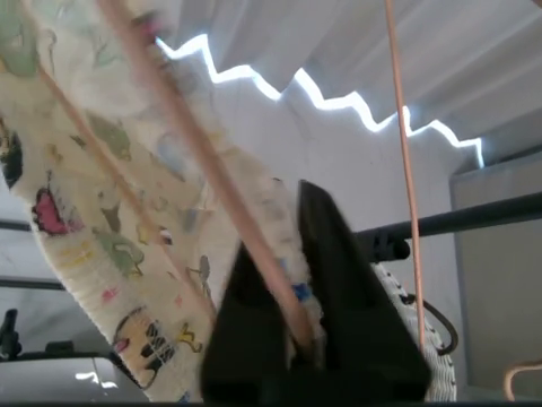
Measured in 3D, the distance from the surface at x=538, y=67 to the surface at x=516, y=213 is seventy-three centimetres.
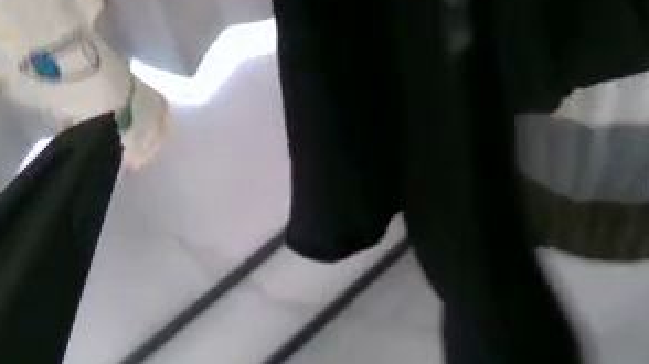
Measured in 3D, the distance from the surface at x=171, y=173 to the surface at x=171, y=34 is twenty-six centimetres.
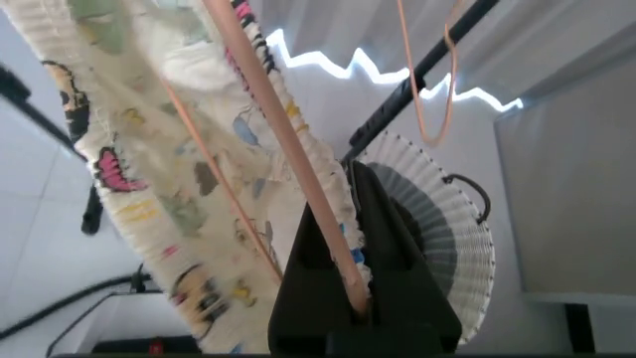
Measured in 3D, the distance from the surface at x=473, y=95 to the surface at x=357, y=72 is fifty-two centimetres.
